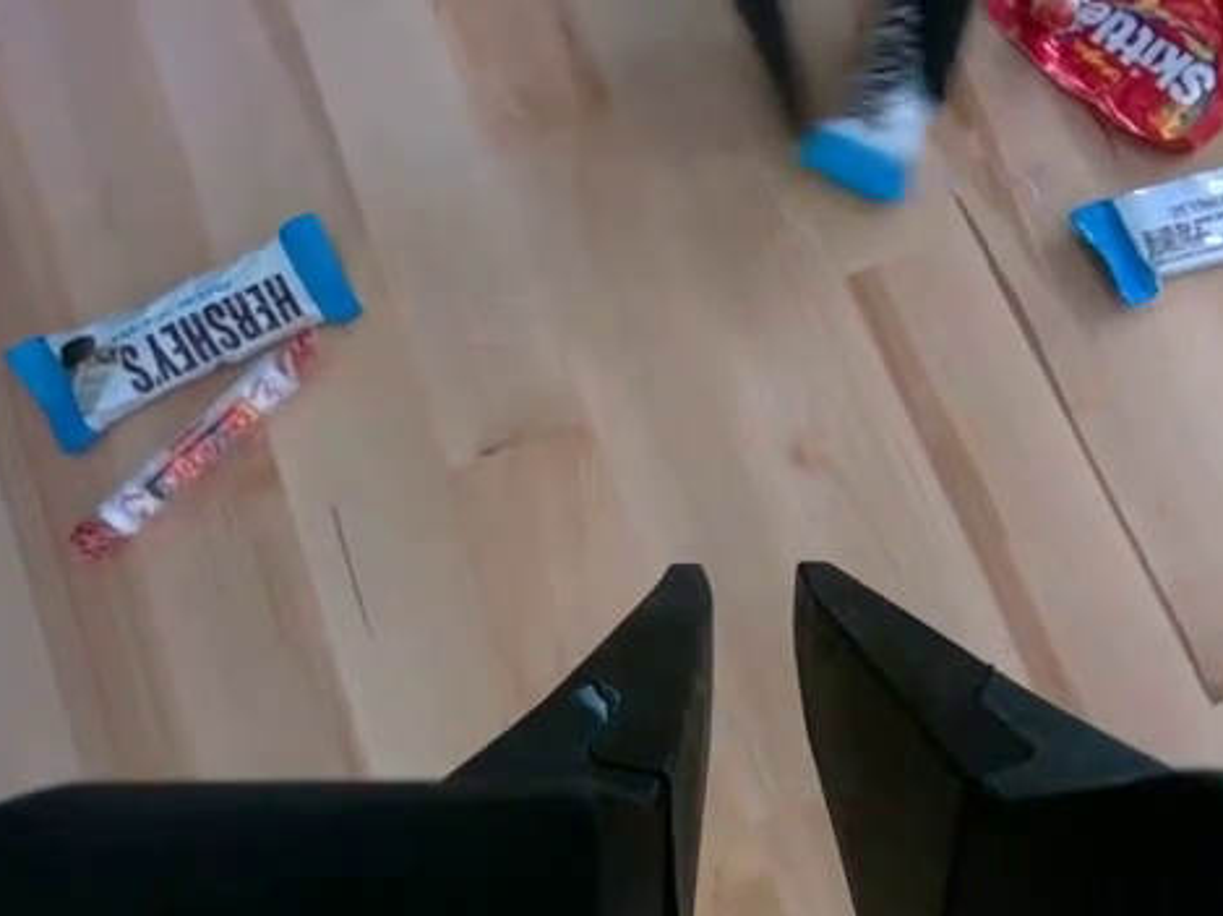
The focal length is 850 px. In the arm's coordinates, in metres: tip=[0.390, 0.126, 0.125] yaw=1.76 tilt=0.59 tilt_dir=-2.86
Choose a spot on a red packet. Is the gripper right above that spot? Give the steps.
Red packet: pixel (1151, 56)
Where the gripper would land: (756, 637)
Offset right in the picture ≈ 0.128 m
Offset up in the picture ≈ 0.179 m
Picture right, in the arm's axes = (cos(yaw), sin(yaw)) = (cos(1.76), sin(1.76)) = (-0.188, 0.982)
Picture up, in the arm's axes = (-sin(yaw), cos(yaw)) = (-0.982, -0.188)
Move = offset right × picture right + offset up × picture up = 0.128 × (-0.188, 0.982) + 0.179 × (-0.982, -0.188) = (-0.200, 0.092) m
Goal = tip + move = (0.390, 0.126) + (-0.200, 0.092) = (0.190, 0.218) m
Length of the move = √((-0.200)² + 0.092²) = 0.220 m
Lined up (within 0.02 m)? 0.220 ≥ 0.02, so no
